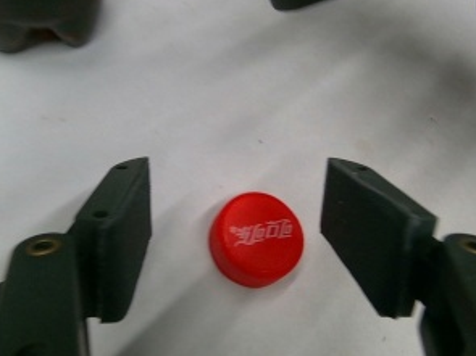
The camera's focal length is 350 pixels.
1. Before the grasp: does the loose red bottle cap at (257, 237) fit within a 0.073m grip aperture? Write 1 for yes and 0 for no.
1
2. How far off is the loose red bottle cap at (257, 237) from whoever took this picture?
11.2cm
